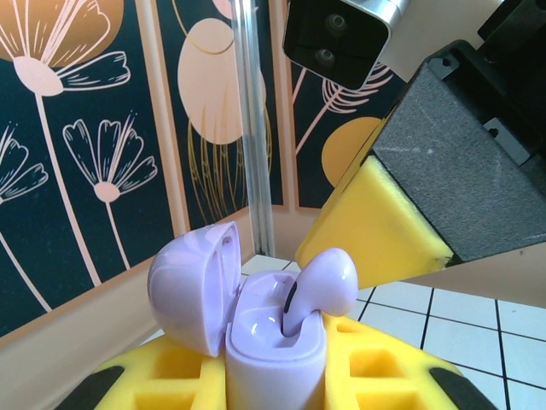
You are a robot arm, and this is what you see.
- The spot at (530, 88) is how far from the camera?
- 99 millimetres
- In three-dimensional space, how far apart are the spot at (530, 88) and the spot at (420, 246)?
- 62 millimetres
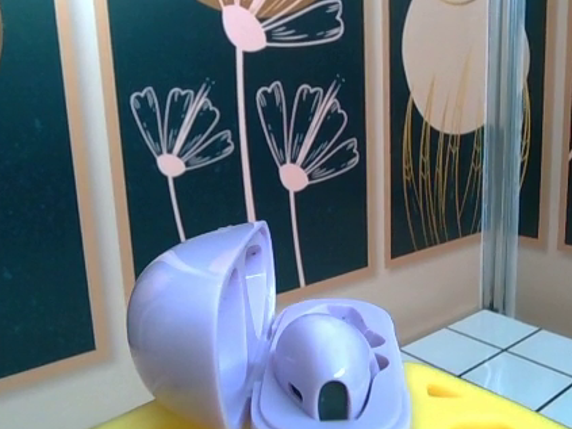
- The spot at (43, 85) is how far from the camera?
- 455 millimetres
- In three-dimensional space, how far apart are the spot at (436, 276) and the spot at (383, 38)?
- 357 millimetres
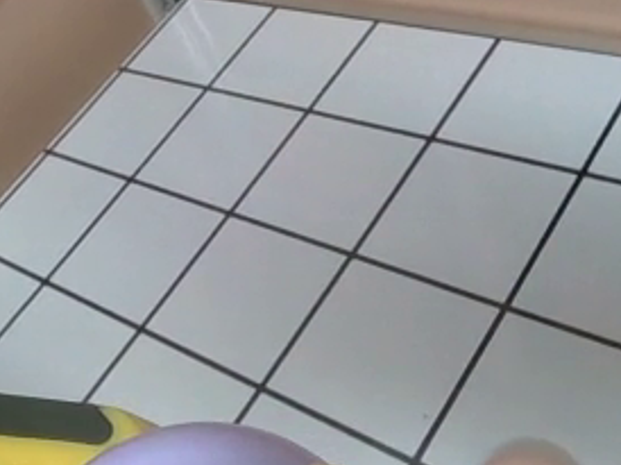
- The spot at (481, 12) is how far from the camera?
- 663 millimetres
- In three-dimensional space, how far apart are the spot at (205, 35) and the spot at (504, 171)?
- 311 millimetres
